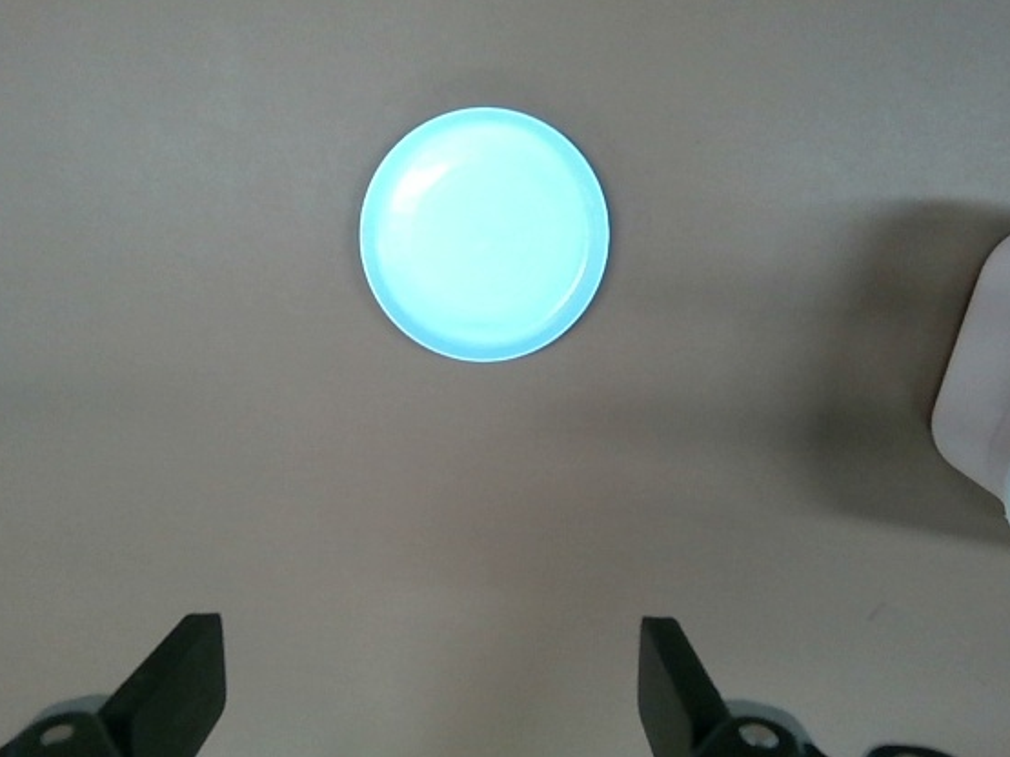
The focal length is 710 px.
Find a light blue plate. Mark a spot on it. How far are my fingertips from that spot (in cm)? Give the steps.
Where the fingertips would meet: pixel (431, 656), depth ≈ 16.4 cm
Light blue plate: pixel (483, 217), depth ≈ 52.8 cm
Ahead = object depth - fingertip depth = 52.8 - 16.4 = 36.4 cm
Right of the fingertips ≈ 1.6 cm
Down from the fingertips ≈ -19.1 cm
Straight-line distance = √(ahead² + right² + down²) = √(36.4² + 1.6² + (-19.1)²) = 41.1 cm
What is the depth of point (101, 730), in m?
0.106
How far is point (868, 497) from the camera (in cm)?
57.4
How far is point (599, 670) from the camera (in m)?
0.628
